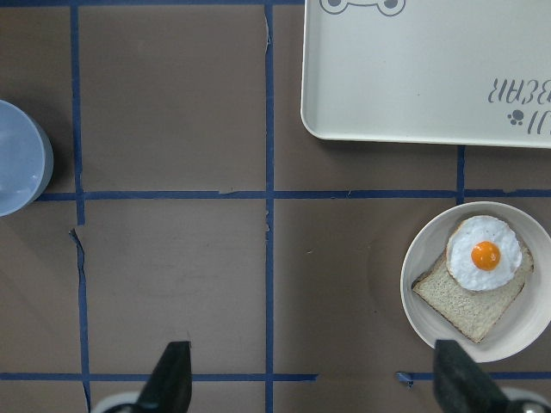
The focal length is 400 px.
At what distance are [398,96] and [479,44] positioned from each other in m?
0.118

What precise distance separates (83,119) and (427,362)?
0.541 meters

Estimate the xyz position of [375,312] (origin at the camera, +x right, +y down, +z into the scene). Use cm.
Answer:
(12.7, 13.5, 51.7)

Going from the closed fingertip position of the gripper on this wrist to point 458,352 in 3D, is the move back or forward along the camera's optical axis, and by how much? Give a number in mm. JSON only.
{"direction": "back", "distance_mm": 28}

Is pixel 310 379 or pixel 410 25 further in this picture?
pixel 310 379

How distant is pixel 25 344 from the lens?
0.521m

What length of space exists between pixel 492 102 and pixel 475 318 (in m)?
0.270

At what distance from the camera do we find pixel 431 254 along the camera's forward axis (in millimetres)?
502

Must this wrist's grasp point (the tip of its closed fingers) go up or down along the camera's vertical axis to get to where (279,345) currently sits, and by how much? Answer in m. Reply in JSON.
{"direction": "down", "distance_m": 0.121}

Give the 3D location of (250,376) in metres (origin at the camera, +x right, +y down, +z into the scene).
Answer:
(-0.035, 0.221, 0.523)

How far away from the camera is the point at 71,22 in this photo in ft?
1.619

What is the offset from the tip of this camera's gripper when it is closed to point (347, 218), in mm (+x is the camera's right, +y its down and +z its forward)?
(76, -44, 349)

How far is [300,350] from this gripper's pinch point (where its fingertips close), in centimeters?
38.2

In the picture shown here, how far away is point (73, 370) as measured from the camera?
523mm

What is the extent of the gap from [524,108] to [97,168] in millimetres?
542

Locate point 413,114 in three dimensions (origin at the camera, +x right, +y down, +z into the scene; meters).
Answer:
(0.169, -0.116, 0.498)

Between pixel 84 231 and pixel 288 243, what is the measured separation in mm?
261

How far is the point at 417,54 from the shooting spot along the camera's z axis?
0.493 meters

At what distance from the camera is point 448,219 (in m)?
0.492

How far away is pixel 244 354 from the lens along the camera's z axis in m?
0.521

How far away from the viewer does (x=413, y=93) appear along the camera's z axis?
1.629 feet

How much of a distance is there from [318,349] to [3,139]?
47.5 cm

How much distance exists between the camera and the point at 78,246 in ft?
1.680
